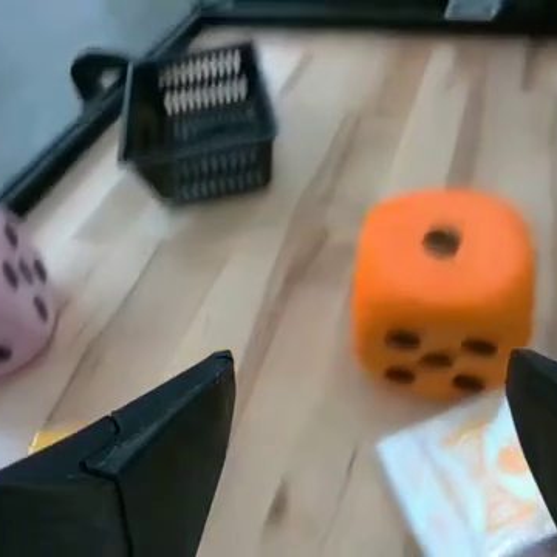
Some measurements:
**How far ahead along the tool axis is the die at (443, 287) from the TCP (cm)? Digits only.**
10.2

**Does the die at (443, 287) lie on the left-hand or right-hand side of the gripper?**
right

